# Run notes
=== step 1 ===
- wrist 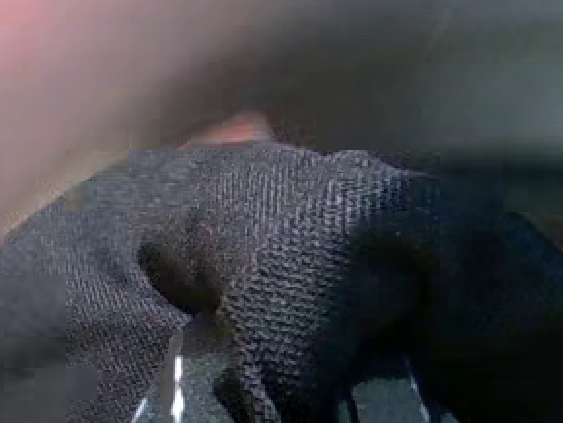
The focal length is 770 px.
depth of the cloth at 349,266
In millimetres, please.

Estimated at 93 mm.

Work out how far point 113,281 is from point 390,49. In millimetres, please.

roughly 142 mm

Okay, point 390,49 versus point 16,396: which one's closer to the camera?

The closer one is point 16,396.

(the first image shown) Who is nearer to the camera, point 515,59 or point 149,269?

Point 149,269 is closer to the camera.

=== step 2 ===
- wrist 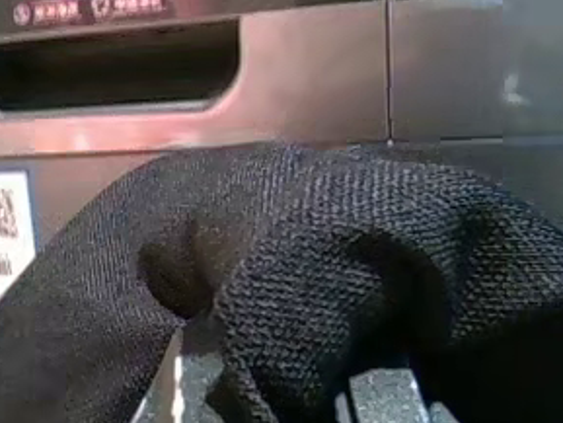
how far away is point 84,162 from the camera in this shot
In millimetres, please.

The camera is 266 mm from point 84,162.

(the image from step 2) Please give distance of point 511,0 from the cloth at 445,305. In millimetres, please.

Best guess: 159 mm.

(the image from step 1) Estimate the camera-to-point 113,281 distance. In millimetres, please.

It's 117 mm away.

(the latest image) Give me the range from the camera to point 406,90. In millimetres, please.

238 mm or so.

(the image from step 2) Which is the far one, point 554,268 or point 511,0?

Point 511,0 lies farther out.

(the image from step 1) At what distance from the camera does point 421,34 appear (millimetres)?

Somewhere near 230 mm.

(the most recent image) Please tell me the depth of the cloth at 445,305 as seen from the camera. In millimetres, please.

Maybe 92 mm.

